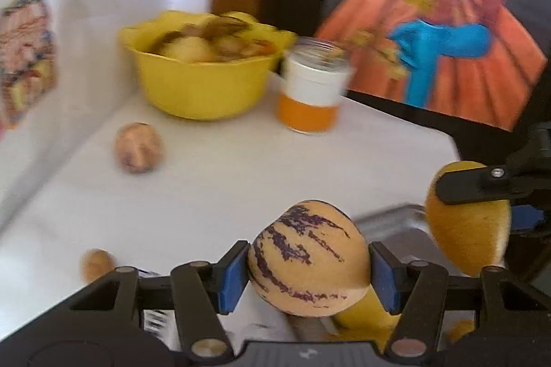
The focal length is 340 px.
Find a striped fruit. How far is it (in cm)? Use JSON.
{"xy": [310, 261], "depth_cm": 12.2}
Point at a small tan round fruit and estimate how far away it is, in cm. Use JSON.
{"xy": [139, 152], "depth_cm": 29.5}
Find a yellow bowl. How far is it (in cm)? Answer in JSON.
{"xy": [203, 90], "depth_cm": 35.0}
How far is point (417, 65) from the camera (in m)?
0.738
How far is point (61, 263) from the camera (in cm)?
20.9
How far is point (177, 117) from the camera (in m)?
0.400
